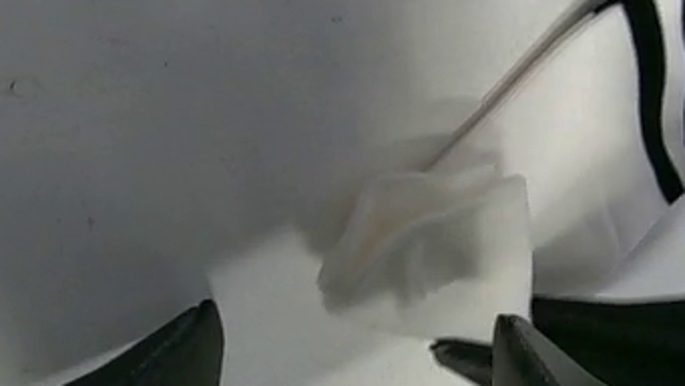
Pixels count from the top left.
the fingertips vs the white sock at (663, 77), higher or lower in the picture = lower
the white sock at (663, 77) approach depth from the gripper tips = 6.3 centimetres
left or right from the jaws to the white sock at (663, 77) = right
